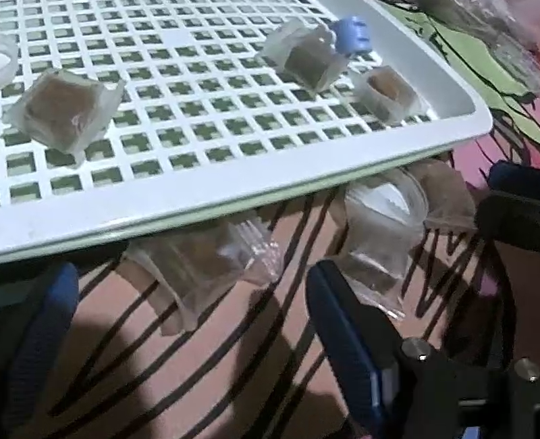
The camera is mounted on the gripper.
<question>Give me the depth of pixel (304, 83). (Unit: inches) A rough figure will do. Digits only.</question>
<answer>8</answer>
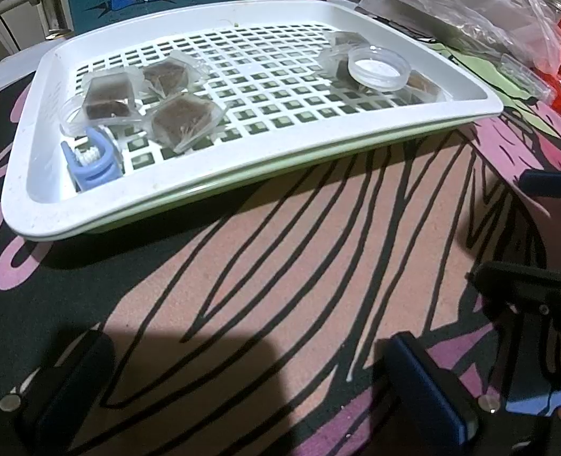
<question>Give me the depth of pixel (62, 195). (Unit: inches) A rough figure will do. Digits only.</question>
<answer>5</answer>
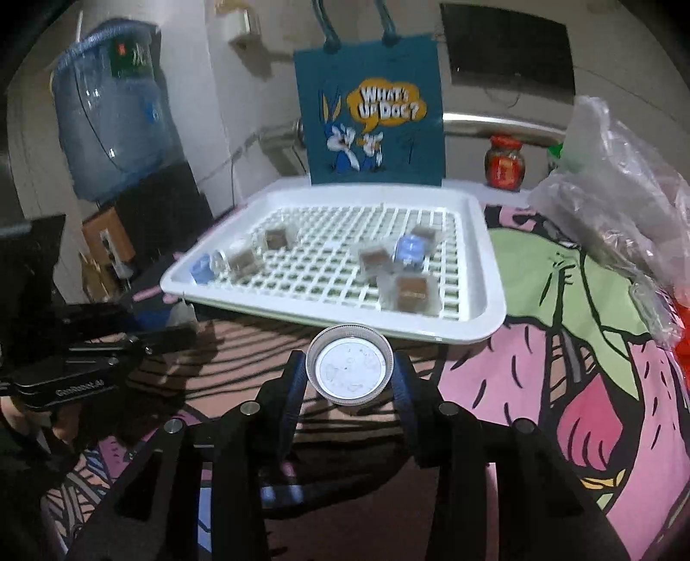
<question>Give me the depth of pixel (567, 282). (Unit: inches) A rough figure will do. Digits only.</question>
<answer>8</answer>
